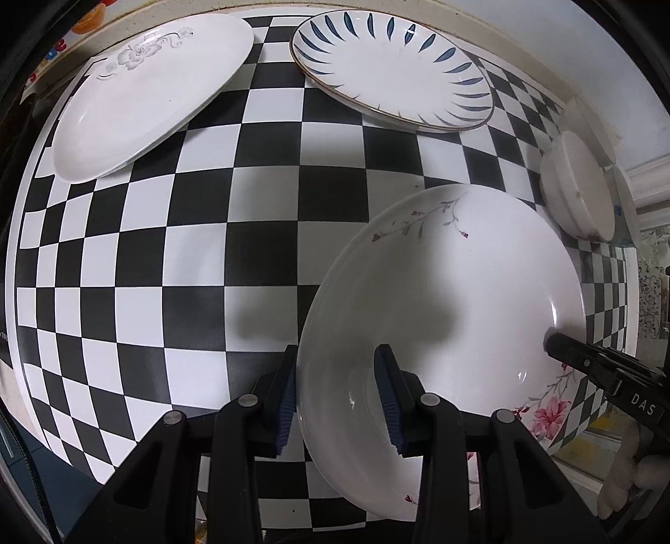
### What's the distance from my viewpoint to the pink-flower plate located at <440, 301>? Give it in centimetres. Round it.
14

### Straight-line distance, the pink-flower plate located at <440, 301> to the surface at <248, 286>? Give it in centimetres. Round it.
11

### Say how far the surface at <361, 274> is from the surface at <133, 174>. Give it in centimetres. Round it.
18

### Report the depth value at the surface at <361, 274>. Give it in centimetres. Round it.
11

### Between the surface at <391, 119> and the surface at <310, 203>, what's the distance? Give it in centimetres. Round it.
8

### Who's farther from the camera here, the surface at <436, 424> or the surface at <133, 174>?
surface at <133, 174>

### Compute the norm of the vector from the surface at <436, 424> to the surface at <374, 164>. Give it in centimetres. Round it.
16

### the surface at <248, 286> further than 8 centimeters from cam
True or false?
true

